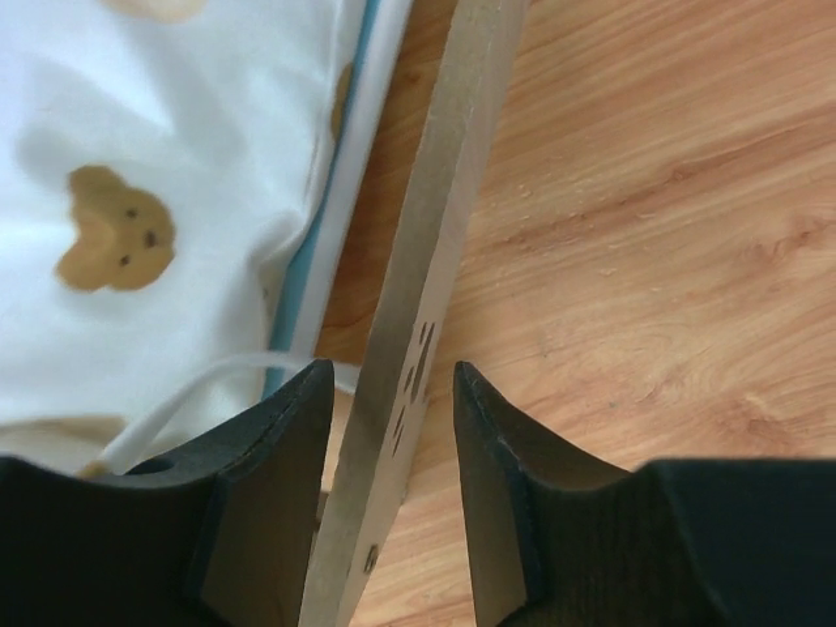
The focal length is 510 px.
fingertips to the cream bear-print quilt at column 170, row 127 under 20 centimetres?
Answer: yes
